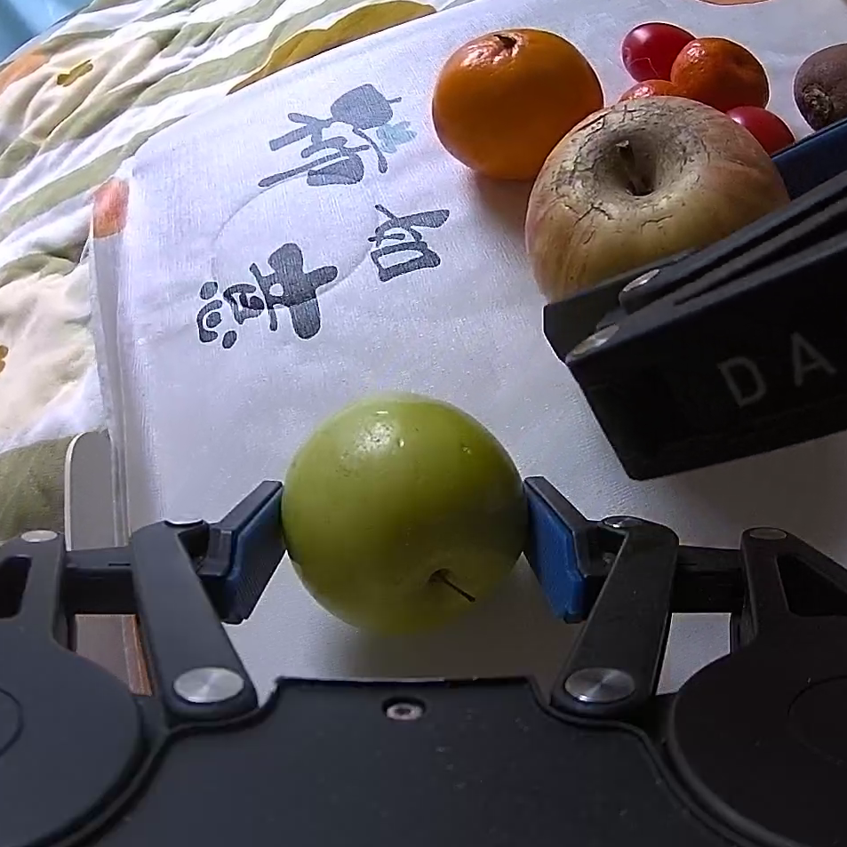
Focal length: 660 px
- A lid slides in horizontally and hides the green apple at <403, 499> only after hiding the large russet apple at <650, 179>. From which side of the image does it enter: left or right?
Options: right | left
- right
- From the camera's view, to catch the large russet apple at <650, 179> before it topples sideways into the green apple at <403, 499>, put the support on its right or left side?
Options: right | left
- left
